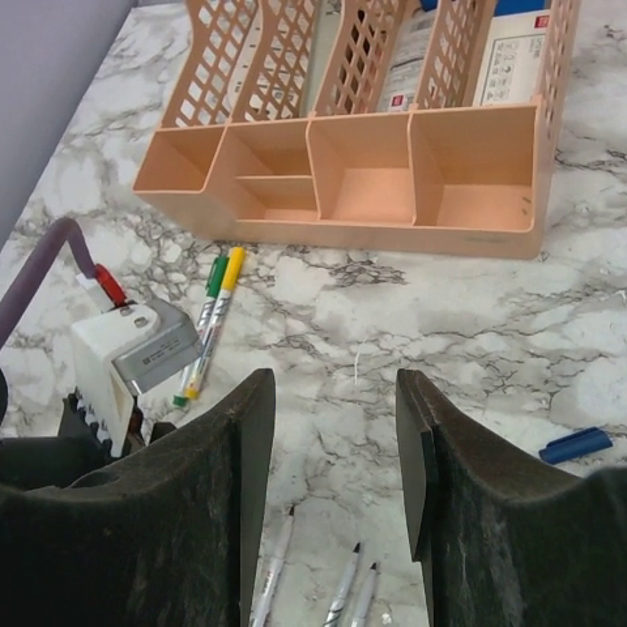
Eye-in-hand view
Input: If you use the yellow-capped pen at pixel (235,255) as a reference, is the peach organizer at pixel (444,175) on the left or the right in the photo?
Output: right
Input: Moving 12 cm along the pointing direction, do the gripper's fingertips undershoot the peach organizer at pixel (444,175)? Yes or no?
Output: yes
